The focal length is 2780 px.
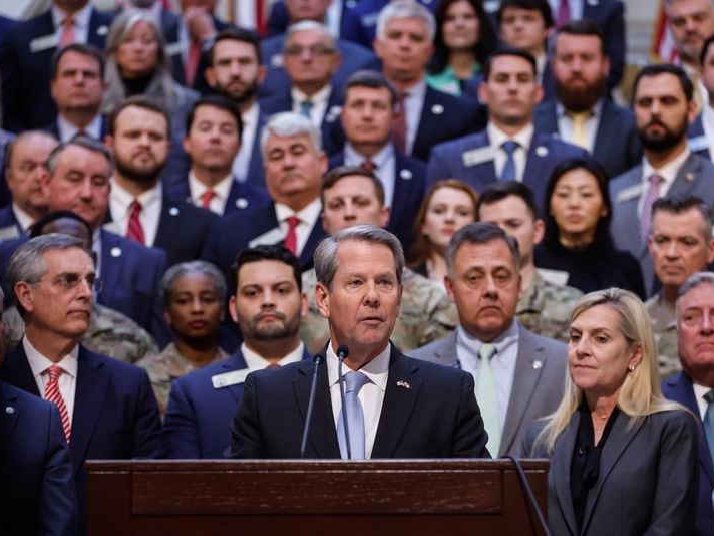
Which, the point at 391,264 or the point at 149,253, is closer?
the point at 391,264

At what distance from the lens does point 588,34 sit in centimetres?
1673

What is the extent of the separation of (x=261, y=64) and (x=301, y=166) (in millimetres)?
3735

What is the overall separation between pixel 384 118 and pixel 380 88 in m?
0.17

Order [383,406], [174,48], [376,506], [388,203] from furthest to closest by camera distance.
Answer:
[174,48], [388,203], [383,406], [376,506]

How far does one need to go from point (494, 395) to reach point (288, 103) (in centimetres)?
722

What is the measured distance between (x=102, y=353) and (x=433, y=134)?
527cm

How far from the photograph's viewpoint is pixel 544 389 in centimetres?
1075

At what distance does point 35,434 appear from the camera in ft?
28.8

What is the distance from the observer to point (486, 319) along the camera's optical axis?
10966 millimetres

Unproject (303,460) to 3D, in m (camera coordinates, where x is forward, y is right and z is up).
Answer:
(6.63, -0.13, -0.46)

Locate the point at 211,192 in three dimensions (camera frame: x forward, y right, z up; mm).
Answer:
(15802, -830, 431)

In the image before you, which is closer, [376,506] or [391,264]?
[376,506]

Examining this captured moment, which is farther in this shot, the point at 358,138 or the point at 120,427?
the point at 358,138

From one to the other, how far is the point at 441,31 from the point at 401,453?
1089cm

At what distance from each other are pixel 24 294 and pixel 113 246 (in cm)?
263

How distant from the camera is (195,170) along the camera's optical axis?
15990 millimetres

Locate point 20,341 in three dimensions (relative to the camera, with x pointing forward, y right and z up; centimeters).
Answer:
(1084, -131, -29)

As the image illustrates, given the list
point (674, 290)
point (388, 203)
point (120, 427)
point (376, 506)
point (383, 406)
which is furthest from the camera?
point (388, 203)

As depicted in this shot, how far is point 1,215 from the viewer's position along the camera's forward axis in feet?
47.7

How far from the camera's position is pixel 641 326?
9807mm

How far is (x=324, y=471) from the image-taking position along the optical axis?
662 centimetres

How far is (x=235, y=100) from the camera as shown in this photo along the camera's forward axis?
17379 mm
